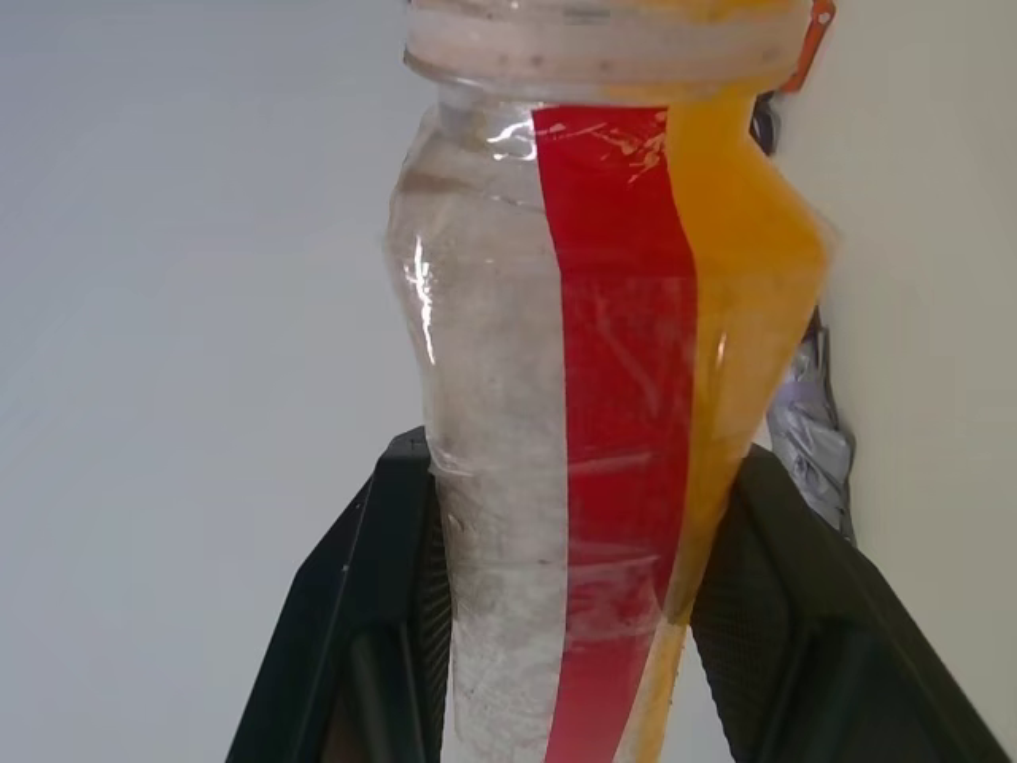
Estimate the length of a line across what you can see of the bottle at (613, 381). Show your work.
True span ≈ 3.9 cm
Edges: (421, 381), (781, 381)
Apparent span = 781 - 421 = 360 px
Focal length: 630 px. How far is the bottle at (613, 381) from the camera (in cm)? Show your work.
Depth = focal length * true span / apparent span = 630 * 3.9 / 360 = 6.8 cm
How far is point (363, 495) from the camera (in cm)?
7.4
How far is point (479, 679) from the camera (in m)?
0.091
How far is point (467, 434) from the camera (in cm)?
6.9
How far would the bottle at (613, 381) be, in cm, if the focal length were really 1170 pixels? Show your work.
Depth = focal length * true span / apparent span = 1170 * 3.9 / 360 = 12.7 cm
